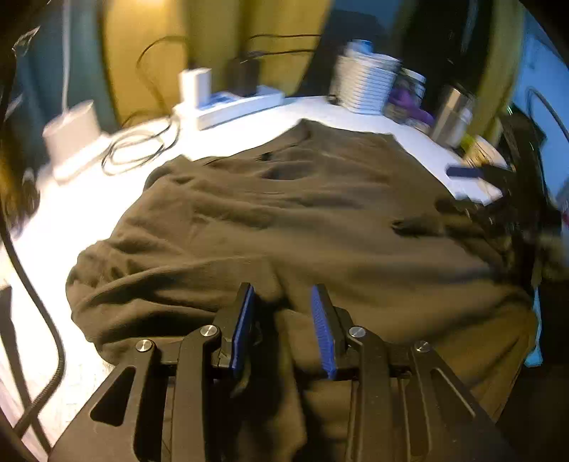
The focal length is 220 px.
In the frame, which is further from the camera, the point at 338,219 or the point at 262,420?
the point at 338,219

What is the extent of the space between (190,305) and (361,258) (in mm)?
130

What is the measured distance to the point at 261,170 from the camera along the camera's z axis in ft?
0.691

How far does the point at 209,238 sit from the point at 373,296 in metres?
0.130

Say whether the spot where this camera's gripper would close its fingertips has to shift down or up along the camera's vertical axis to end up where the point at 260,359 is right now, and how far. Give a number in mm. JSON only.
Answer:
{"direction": "down", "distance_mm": 35}

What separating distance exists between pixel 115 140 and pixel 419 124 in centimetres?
63.1

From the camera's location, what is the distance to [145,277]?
0.363ft

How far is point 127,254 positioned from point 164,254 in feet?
0.093

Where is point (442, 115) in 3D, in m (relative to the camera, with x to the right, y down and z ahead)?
(0.359, -0.272, 0.337)

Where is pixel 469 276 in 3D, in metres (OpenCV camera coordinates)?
(0.200, 0.044, 0.169)

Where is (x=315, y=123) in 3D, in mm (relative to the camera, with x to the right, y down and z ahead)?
(44, -156, 272)

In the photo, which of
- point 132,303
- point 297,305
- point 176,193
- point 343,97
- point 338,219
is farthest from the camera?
point 343,97

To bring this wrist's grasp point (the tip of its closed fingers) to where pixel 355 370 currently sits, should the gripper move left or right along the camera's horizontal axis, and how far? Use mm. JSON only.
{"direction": "right", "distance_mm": 25}

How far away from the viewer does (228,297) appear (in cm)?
12.3

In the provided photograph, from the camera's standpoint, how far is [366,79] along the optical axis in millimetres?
323

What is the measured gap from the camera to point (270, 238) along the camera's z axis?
0.540 feet

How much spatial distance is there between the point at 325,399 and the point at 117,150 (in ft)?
1.149

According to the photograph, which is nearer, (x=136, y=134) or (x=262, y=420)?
(x=262, y=420)

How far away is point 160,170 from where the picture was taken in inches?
7.06

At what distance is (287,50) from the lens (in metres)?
0.292

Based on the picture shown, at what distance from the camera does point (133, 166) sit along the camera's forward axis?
204 millimetres

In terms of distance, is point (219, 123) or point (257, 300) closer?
point (257, 300)

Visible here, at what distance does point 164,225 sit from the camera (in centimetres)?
14.8

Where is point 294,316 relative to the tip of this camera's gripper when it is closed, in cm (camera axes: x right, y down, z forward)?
(0.7, 1.6, 0.1)

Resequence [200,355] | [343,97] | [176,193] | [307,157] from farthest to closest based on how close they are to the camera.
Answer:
[343,97] > [307,157] > [176,193] > [200,355]

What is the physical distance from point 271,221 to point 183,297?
3.59 inches

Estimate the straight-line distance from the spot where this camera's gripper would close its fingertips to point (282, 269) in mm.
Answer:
23
